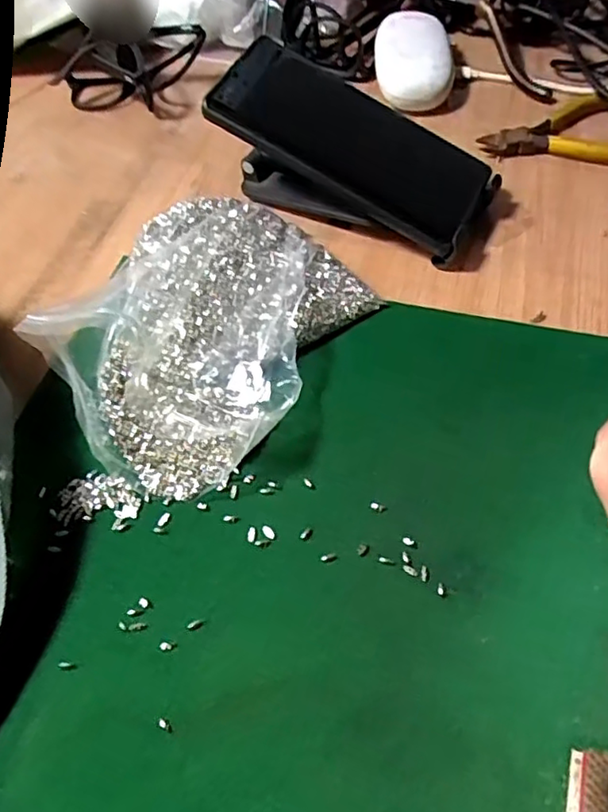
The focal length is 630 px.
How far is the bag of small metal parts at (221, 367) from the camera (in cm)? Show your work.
Endpoints: (301, 229), (95, 458)
True size ≈ 16.4 cm
Size in pixels = √((301 − 95)² + (458 − 229)²) = 308 px
Depth = focal length × true size ÷ size in pixels = 630 × 16.4 ÷ 308 = 33.5 cm
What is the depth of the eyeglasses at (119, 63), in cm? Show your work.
Endpoints: (55, 76), (190, 67)
True size ≈ 10.4 cm
Size in pixels = √((190 − 55)² + (76 − 67)²) = 135 px
Depth = focal length × true size ÷ size in pixels = 630 × 10.4 ÷ 135 = 48.5 cm
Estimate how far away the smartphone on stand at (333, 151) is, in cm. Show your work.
Endpoints: (231, 66), (475, 221)
True size ≈ 17.1 cm
Size in pixels = √((475 − 231)² + (221 − 66)²) = 289 px
Depth = focal length × true size ÷ size in pixels = 630 × 17.1 ÷ 289 = 37.3 cm
